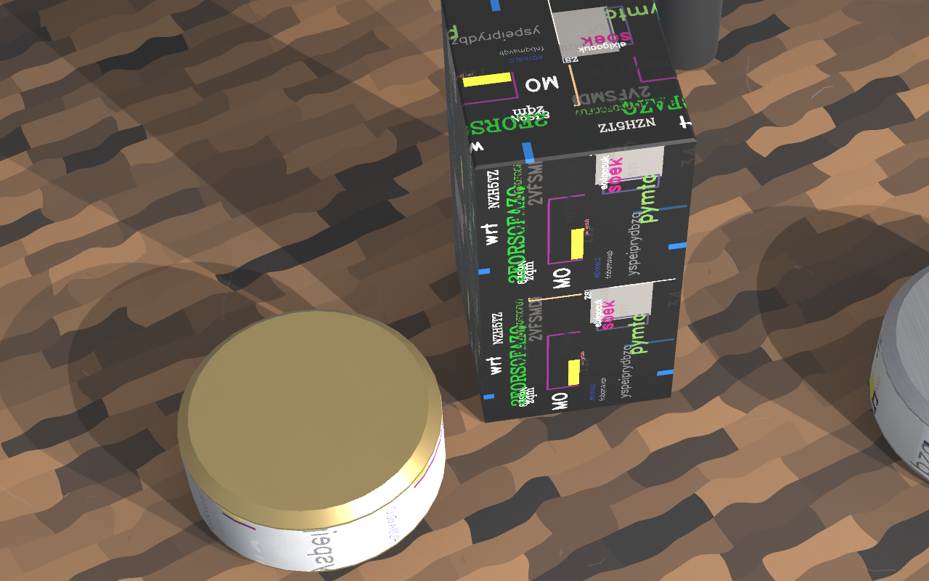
**Camera-to-surface at [477, 72] range? Spell it out.**
five hundred thirty-three millimetres

**the depth at the surface at [205, 369]? Spell it out.**
five hundred eighty-six millimetres

**depth from camera for the surface at [613, 158]
Spell it out.**
five hundred fourteen millimetres

**The surface at [477, 72] is how far from the can seen at [313, 439]? Spell it out.**
one hundred twenty-eight millimetres

